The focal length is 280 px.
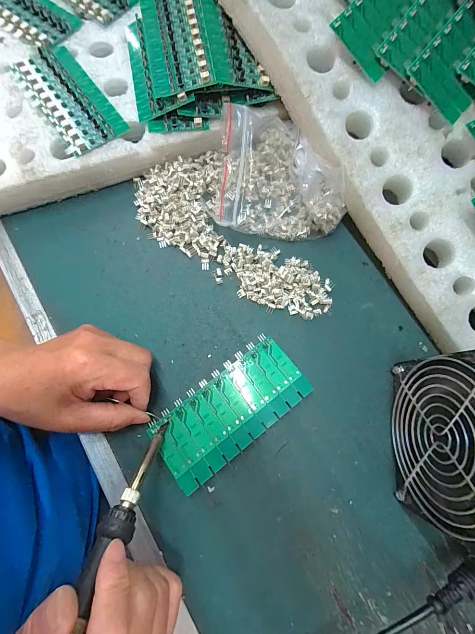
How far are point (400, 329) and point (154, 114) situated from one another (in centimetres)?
33.4

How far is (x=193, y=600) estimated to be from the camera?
8.57 inches

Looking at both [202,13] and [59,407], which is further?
[202,13]

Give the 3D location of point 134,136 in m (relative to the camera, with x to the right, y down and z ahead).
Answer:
(-0.106, -0.186, 0.288)

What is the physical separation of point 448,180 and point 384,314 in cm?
13.3

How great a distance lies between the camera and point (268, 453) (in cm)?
24.7

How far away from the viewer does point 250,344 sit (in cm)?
27.1

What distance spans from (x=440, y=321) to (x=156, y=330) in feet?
0.859

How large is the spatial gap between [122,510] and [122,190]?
0.300 m

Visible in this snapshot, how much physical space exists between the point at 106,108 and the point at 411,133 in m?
0.302

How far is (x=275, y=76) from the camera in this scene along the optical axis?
10.86 inches

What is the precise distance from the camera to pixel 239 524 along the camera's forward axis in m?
0.234

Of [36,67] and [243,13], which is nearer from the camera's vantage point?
[243,13]

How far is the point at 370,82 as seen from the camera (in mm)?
256

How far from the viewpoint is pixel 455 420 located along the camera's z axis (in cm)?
18.7

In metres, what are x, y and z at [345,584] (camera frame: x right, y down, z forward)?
(0.087, 0.215, 0.224)

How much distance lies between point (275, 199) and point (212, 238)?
8.4 cm

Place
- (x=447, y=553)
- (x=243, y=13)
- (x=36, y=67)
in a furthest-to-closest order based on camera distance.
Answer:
(x=36, y=67) → (x=243, y=13) → (x=447, y=553)

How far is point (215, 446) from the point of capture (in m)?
0.237

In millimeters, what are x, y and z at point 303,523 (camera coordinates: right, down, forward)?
(55, 173, 234)

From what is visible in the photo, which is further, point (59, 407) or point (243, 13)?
point (243, 13)

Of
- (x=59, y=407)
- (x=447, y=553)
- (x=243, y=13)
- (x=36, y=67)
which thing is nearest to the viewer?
(x=59, y=407)

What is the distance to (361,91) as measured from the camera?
10.16 inches
